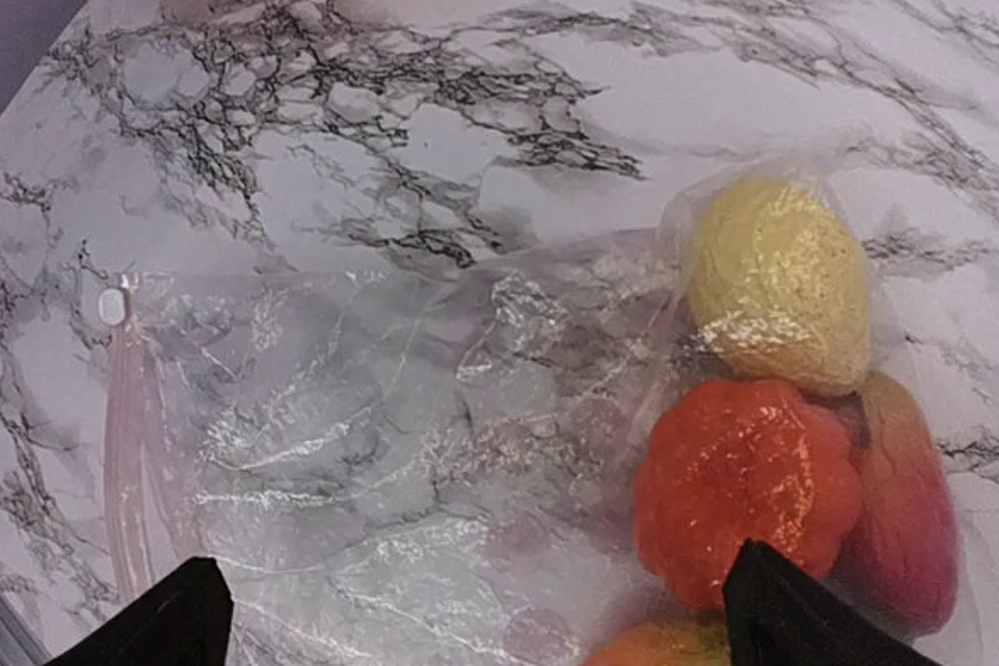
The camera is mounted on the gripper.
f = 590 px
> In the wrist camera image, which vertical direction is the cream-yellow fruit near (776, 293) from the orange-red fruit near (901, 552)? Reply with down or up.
Up.
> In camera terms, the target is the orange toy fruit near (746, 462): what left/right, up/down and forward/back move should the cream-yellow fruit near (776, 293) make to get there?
Left: 0.015 metres, down: 0.051 metres, back: 0.012 metres.
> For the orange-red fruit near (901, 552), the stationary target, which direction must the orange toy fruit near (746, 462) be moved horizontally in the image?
Right.
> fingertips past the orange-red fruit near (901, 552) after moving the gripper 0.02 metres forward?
No.
